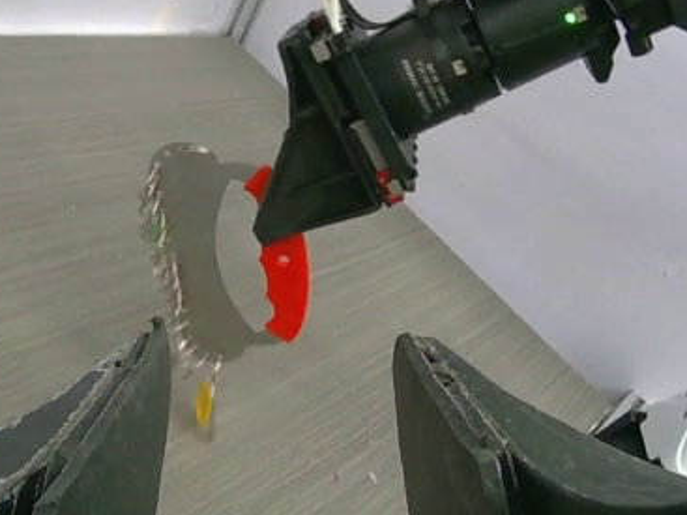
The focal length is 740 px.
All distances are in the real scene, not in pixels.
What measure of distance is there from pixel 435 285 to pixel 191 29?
501 millimetres

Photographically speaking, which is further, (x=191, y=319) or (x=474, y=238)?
(x=474, y=238)

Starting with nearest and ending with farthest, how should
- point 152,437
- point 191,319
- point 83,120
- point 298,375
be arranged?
point 152,437 < point 191,319 < point 298,375 < point 83,120

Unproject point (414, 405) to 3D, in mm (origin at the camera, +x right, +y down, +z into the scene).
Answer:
(12, 26, 128)

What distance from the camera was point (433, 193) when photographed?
0.943m

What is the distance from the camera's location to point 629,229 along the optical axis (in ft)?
2.685

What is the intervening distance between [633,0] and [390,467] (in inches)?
15.92

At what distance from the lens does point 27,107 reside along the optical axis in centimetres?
70.3

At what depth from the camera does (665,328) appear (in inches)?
32.28

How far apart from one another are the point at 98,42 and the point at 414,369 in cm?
83.7

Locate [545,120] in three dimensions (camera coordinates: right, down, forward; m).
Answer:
(0.228, -0.154, 0.845)

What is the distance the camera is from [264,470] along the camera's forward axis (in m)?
0.533

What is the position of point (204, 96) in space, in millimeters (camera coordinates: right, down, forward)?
(-169, -195, 886)

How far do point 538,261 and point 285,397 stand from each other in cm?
41.5

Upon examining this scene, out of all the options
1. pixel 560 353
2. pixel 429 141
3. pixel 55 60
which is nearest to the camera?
pixel 55 60

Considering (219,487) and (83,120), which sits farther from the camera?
(83,120)

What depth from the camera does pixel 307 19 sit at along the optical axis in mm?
354

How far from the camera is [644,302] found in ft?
2.710

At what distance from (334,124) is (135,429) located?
269mm

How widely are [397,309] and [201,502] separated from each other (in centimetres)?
32.9

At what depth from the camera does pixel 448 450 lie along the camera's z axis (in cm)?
10.2

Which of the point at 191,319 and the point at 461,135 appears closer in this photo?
the point at 191,319

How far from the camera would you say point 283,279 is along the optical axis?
16.95 inches
